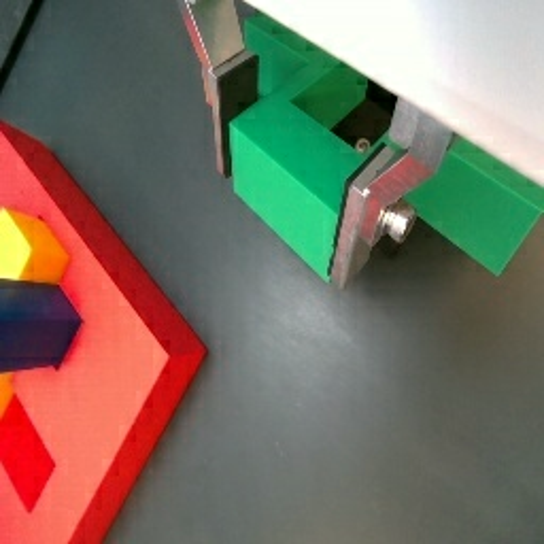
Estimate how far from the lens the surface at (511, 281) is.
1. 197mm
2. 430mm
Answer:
1
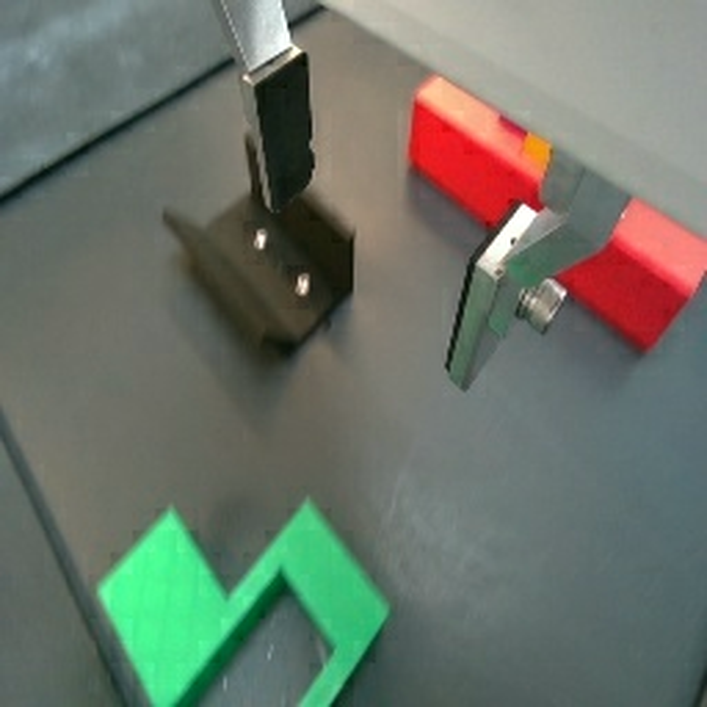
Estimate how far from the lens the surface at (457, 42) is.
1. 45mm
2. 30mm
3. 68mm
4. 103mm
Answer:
3
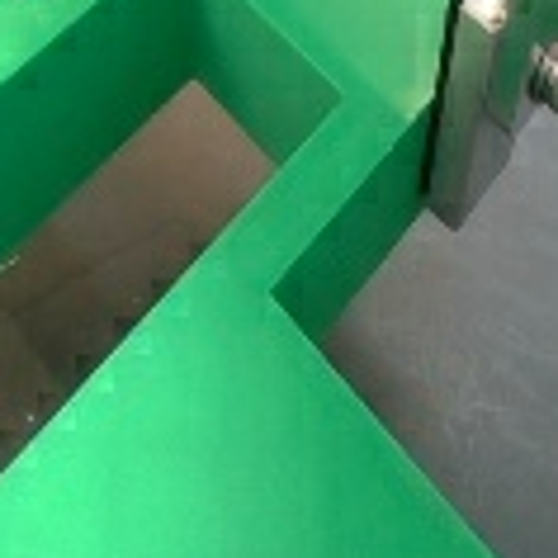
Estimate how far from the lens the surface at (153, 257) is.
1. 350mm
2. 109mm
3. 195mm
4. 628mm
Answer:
3
